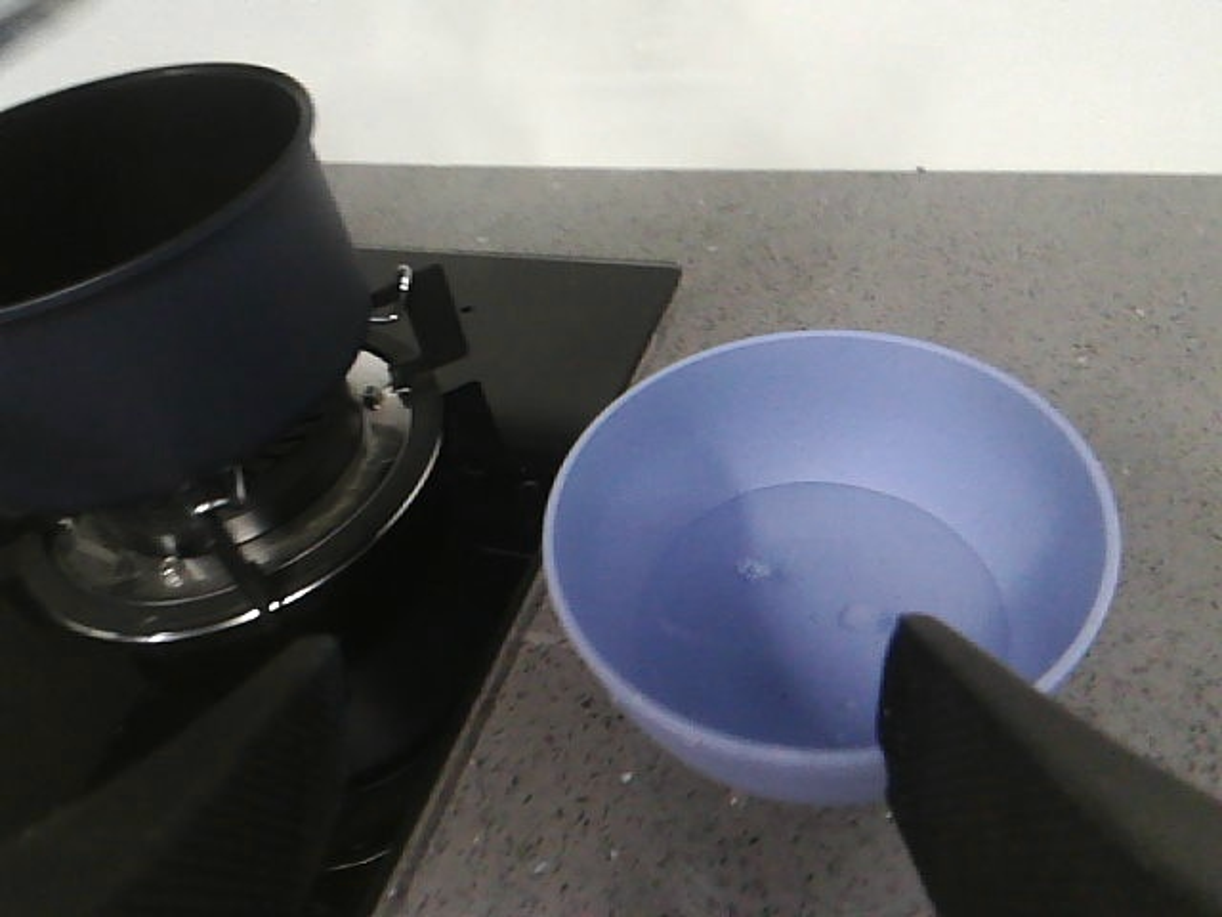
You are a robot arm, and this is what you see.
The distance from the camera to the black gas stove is 0.362 m.
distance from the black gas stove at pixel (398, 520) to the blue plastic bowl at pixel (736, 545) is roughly 0.133 m
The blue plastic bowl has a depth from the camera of 0.319 m.
